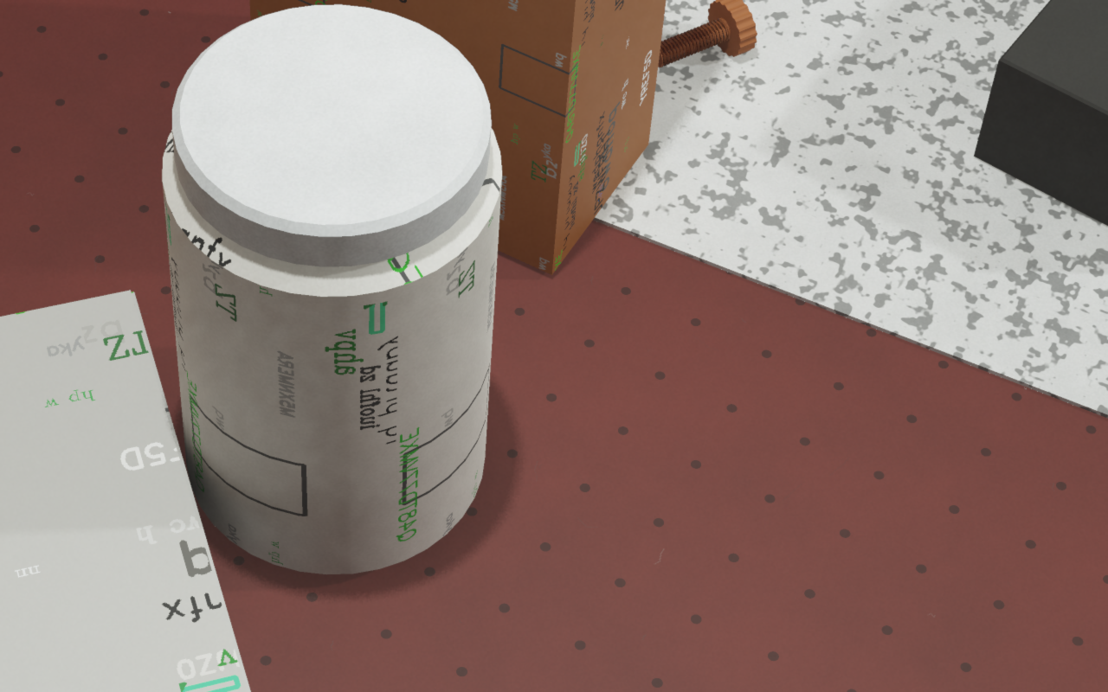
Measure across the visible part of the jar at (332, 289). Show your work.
True size ≈ 8.2 cm
Opposite edges: (171, 289), (494, 289)
Apparent size = 494 − 171 = 323 px
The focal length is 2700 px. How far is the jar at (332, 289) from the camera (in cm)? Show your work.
Depth = focal length × true size / apparent size = 2700 × 8.2 / 323 = 68.5 cm
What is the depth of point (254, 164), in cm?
64.7
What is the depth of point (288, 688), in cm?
72.5
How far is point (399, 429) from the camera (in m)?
0.70
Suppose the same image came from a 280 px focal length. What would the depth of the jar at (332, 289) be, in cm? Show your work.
Depth = focal length × true size / apparent size = 280 × 8.2 / 323 = 7.1 cm
